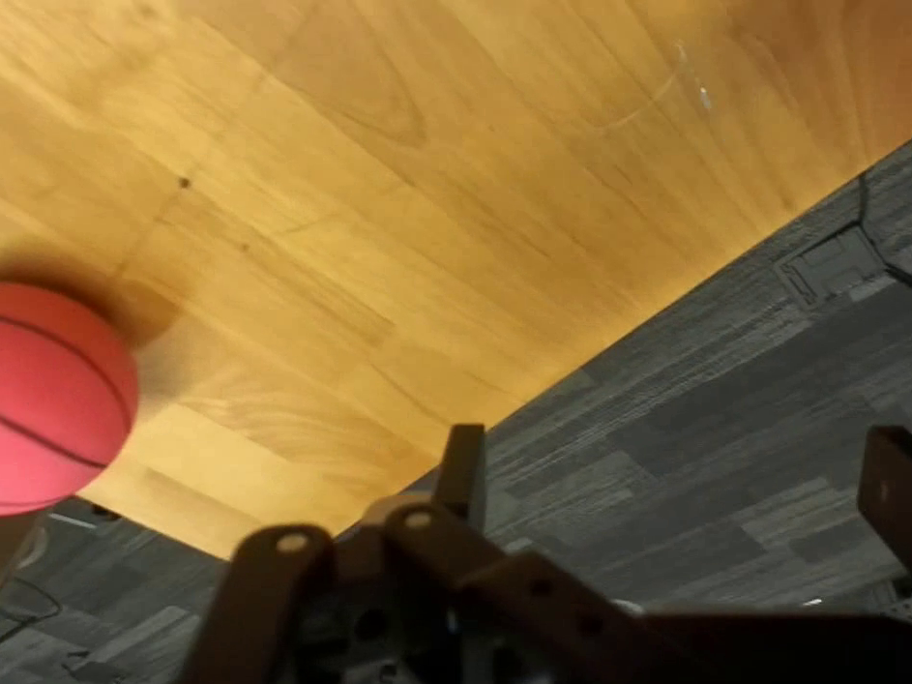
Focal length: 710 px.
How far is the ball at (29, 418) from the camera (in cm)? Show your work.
Physical size ~ 11.8 cm
Edge pixels: (29, 285), (29, 510)
Size in the image = 510 - 285 = 225 px
Depth = focal length * physical size / size in the image = 710 * 11.8 / 225 = 37.2 cm
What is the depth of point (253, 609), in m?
0.09
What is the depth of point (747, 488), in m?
1.83
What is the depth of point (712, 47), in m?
0.30
